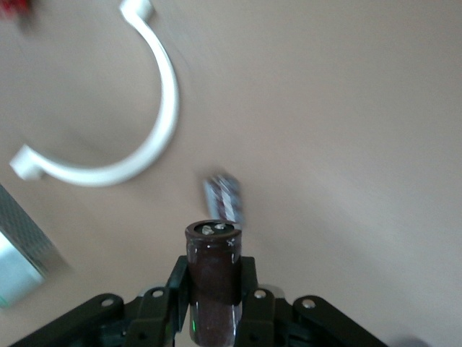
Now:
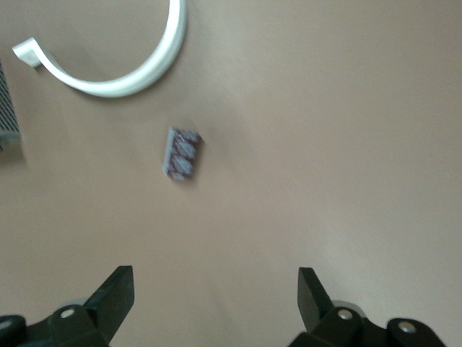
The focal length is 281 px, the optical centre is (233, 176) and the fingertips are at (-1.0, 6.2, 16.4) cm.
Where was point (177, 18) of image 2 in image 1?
[172, 86]
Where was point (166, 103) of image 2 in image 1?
[186, 156]
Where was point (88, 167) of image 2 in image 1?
[135, 248]
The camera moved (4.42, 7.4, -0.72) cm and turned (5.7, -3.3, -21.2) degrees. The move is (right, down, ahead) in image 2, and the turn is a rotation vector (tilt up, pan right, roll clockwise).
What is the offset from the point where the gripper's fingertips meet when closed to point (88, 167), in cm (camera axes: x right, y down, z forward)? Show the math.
In image 1: (135, 248)
Lens distortion: small
Without the rotation = (135, 248) rotated by (-5.7, 3.3, 21.2) degrees = (126, 238)
Parallax in y = 238 - 167 = 71 px
Pixels from centre = 238 - 176 = 62 px
Depth = (focal length × move down - pixels from centre × move ahead) / parallax = (281 × 7.4 - 62 × (-0.72)) / 71 = (2079.4 - (-44.64)) / 71 = 2124.04 / 71 = 29.9 cm
Right of the camera ≈ -15.6 cm
Down from the camera ≈ -1.0 cm
Offset = (right, down, depth) - fingertips = (-15.6, -1.0, 29.9) - (-1.0, 6.2, 16.4) = (-14.6, -7.2, 13.5) cm
If I closed now, would that point be between the fingertips? no
